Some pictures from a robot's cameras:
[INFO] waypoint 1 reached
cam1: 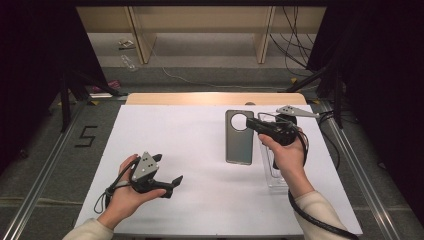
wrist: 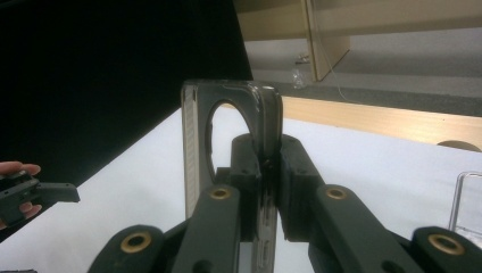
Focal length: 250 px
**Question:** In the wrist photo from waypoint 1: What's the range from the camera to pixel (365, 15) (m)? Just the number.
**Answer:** 1.43

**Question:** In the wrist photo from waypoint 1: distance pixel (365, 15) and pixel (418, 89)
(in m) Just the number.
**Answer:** 0.54

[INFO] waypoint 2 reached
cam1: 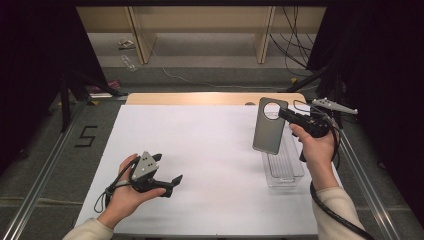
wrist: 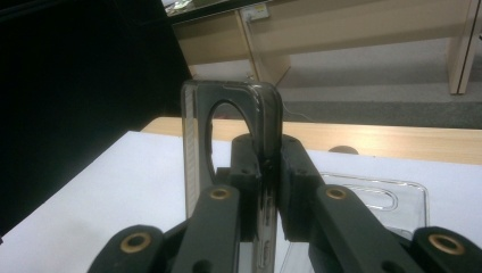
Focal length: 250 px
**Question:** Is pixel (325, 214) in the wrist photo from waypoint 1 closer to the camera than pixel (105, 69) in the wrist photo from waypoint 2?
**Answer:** Yes

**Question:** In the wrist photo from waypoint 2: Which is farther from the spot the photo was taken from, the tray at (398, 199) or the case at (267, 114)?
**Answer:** tray

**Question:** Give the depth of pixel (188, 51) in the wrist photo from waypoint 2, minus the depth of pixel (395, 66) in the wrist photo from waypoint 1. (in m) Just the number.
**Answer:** 0.34

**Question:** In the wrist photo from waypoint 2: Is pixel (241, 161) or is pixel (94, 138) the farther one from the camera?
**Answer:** pixel (94, 138)

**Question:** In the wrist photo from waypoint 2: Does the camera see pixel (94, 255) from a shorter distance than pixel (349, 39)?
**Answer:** Yes

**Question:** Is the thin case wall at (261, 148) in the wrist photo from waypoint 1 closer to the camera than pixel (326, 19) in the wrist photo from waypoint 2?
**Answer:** Yes

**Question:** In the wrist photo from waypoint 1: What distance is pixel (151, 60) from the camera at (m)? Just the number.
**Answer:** 1.19

